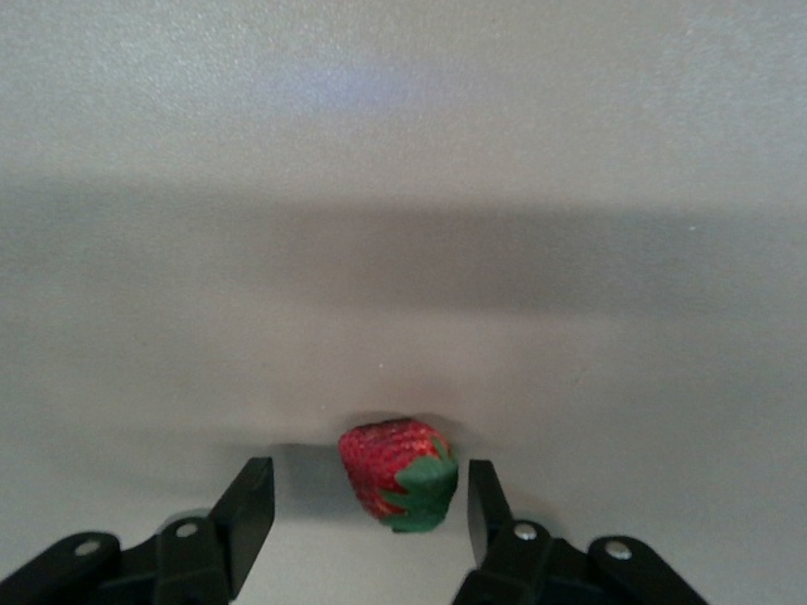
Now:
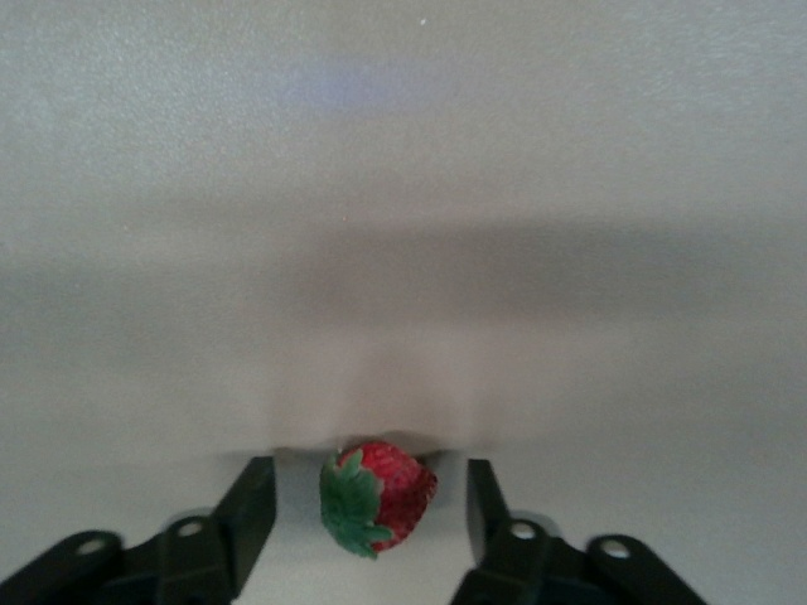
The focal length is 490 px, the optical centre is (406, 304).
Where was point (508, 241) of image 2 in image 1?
[715, 409]
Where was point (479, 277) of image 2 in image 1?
[682, 435]
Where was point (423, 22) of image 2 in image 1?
[692, 223]
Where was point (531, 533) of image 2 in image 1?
on the gripper
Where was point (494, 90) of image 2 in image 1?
[739, 286]
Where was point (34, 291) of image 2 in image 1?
[283, 402]
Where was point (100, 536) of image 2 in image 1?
on the gripper
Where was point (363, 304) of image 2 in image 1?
[576, 446]
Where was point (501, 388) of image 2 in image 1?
[675, 525]
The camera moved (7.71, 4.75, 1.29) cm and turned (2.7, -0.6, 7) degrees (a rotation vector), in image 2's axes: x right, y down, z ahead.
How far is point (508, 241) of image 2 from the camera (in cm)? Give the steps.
Same point in image 1: (715, 409)
Lens distortion: small
Without the rotation = (715, 409) rotated by (-2.7, 0.6, -7) degrees = (737, 395)
Parallax in x = 737 - 508 = 229 px
Pixels from centre = 737 - 406 = 331 px
Depth = (focal length · move right - pixels from centre · move ahead) / parallax = (490 · 7.71 - 331 · 1.29) / 229 = (3777.9 - 426.99) / 229 = 3350.91 / 229 = 14.6 cm
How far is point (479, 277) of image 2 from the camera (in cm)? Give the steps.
Same point in image 1: (682, 435)
Lens distortion: small
Without the rotation = (682, 435) rotated by (-2.7, 0.6, -7) degrees = (708, 425)
Parallax in x = 708 - 479 = 229 px
Pixels from centre = 708 - 406 = 302 px
Depth = (focal length · move right - pixels from centre · move ahead) / parallax = (490 · 7.71 - 302 · 1.29) / 229 = (3777.9 - 389.58) / 229 = 3388.32 / 229 = 14.8 cm
